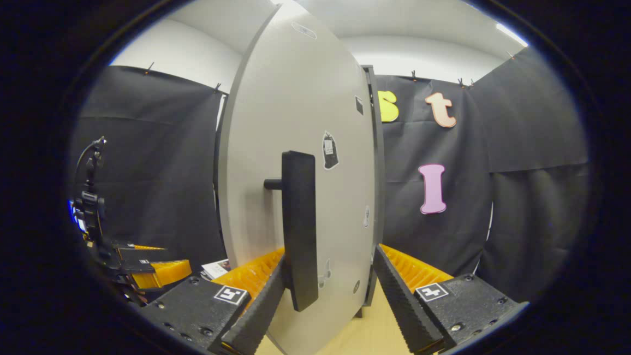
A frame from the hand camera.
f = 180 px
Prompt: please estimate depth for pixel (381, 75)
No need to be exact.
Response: 39 in.

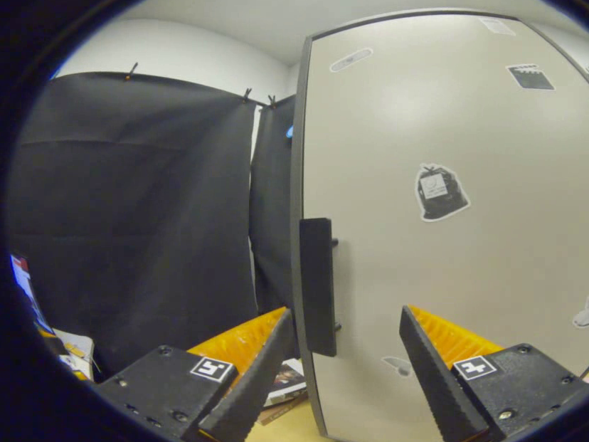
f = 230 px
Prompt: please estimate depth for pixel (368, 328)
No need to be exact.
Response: 8 in.

